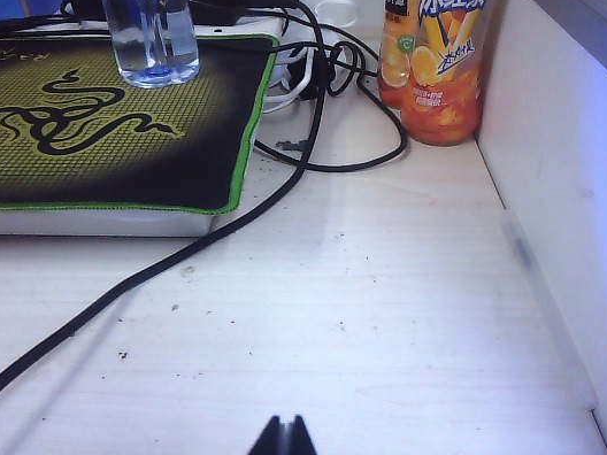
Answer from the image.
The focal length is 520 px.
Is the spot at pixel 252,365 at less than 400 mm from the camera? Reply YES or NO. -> YES
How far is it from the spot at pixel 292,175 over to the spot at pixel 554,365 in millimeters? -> ~223 mm
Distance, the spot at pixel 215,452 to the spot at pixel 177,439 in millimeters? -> ~19 mm
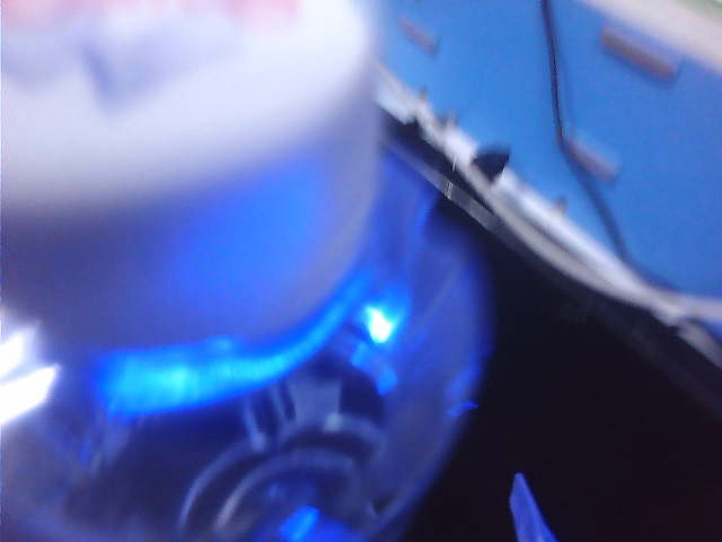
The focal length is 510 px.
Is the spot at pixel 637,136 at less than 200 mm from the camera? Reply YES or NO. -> NO
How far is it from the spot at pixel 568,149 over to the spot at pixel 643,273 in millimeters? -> ~80 mm
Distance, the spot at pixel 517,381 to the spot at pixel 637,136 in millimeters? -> ~141 mm
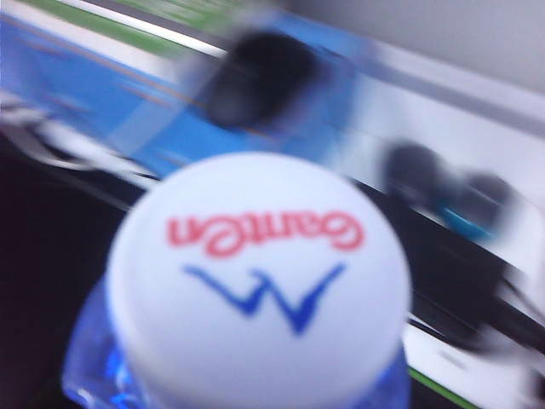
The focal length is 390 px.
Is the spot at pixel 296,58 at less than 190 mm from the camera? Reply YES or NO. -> NO
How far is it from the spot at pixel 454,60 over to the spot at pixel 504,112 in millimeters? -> ~70 mm
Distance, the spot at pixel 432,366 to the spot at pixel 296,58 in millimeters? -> ~258 mm
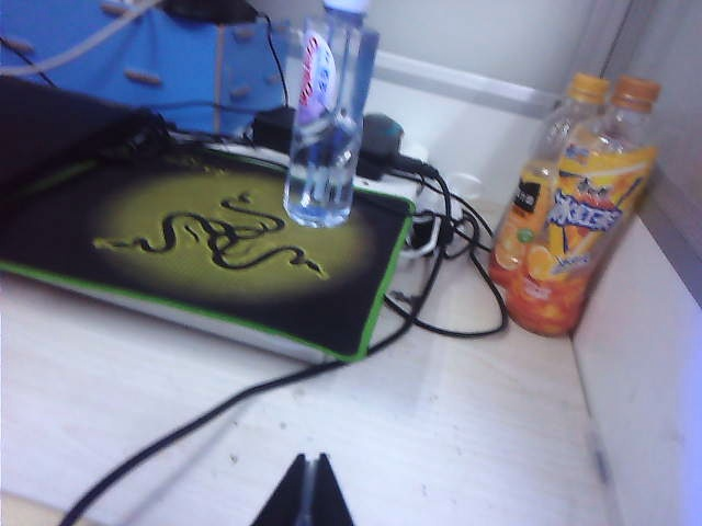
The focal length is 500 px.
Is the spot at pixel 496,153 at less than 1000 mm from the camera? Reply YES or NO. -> YES
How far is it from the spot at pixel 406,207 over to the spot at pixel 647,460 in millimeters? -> ~281 mm
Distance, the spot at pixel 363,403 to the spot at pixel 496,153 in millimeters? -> ~464 mm
